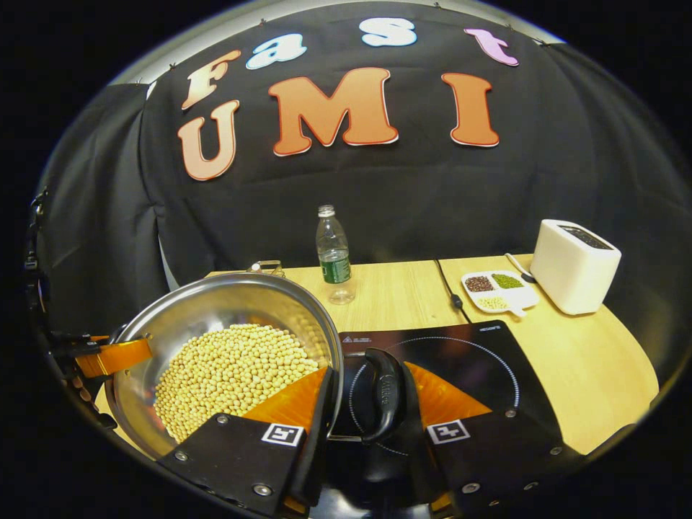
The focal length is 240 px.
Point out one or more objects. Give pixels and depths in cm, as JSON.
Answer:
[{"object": "cooktop", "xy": [468, 360], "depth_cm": 23.7}]

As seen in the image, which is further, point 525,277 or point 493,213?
point 493,213

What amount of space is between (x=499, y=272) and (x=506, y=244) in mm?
236

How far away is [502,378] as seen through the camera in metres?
0.192

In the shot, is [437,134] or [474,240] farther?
[474,240]

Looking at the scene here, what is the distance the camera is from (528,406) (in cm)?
13.6

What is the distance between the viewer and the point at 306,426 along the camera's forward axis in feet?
0.223

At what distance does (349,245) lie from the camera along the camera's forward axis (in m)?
0.731

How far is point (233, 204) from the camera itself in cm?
71.6

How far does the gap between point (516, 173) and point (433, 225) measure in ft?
1.138

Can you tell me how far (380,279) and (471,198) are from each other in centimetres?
39.0

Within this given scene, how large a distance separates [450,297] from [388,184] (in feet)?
1.292

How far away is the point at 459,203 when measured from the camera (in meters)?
0.611

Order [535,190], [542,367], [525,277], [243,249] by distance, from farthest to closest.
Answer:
[243,249], [535,190], [525,277], [542,367]

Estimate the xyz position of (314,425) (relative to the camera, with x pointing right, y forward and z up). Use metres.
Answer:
(-0.014, 0.068, -0.074)

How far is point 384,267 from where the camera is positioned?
0.643 meters

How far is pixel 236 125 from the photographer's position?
1.933 ft

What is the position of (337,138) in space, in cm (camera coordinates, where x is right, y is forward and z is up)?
(-3.0, 58.6, 39.6)
